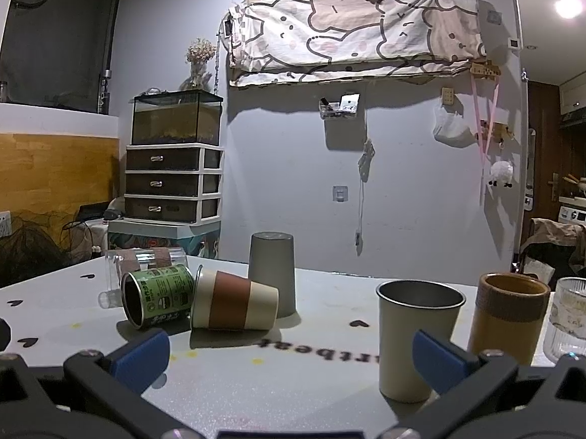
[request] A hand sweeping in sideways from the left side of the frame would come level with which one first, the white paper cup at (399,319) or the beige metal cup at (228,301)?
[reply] the beige metal cup
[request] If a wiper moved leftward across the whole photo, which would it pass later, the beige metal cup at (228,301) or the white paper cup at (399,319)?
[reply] the beige metal cup
